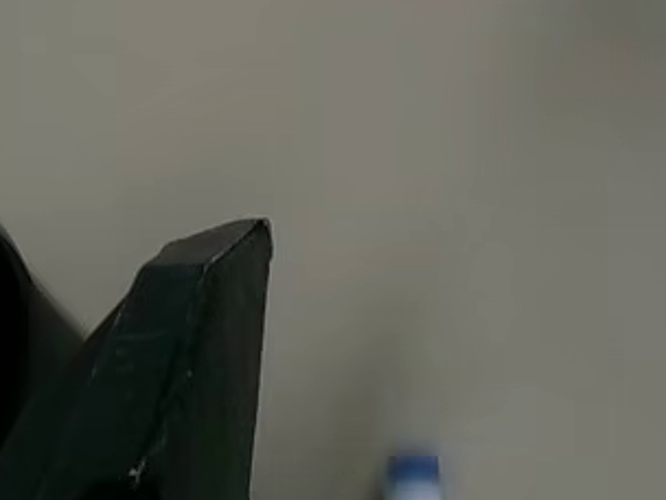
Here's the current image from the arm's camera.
- Give the 3D distance separating the spot at pixel [458, 419] and the spot at pixel [99, 455].
- 6.9 in
- Now determine: the spot at pixel [437, 430] or the spot at pixel [207, 387], which is farther from the camera?
- the spot at pixel [437, 430]
- please estimate depth for the spot at pixel [373, 479]
- 9.2 in
- how much farther is the spot at pixel [458, 419] compared to the spot at pixel [99, 455]
- 6.6 in
- the spot at pixel [235, 310] further from lens than the spot at pixel [441, 463]
(Y/N)
- N
- Measure how far the spot at pixel [441, 463] and the spot at pixel [373, 479] are from each other.
- 0.7 in
- How far is the spot at pixel [207, 387] away from the spot at pixel [235, 310]?
- 0.5 in
